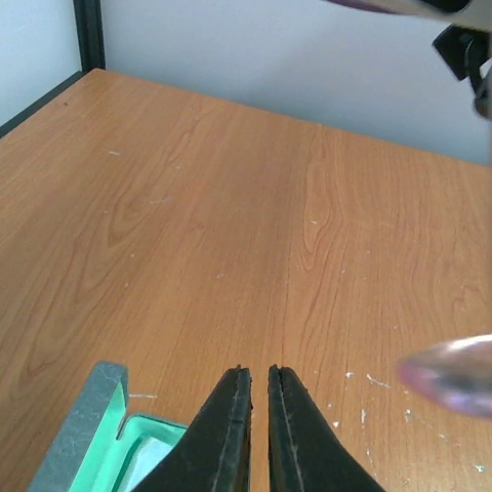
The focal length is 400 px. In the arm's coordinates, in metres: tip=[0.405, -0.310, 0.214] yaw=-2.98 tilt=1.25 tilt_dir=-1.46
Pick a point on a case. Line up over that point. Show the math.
Case: at (93, 431)
Going straight down, the gripper lands: below the image
Error right in the image ≈ -0.063 m
Error up in the image ≈ 0.034 m
Image right, in the arm's axes = (cos(yaw), sin(yaw)) = (cos(-2.98), sin(-2.98)) = (-0.987, -0.161)
Image up, in the arm's axes = (-sin(yaw), cos(yaw)) = (0.161, -0.987)
Move = error right · image right + error up · image up = -0.063 · (-0.987, -0.161) + 0.034 · (0.161, -0.987) = (0.068, -0.023) m
Goal = tip + move = (0.405, -0.310) + (0.068, -0.023) = (0.473, -0.333) m
Length of the move = √(0.068² + (-0.023)²) = 0.072 m
Already lined up (within 0.02 m)? 0.072 ≥ 0.02, so no
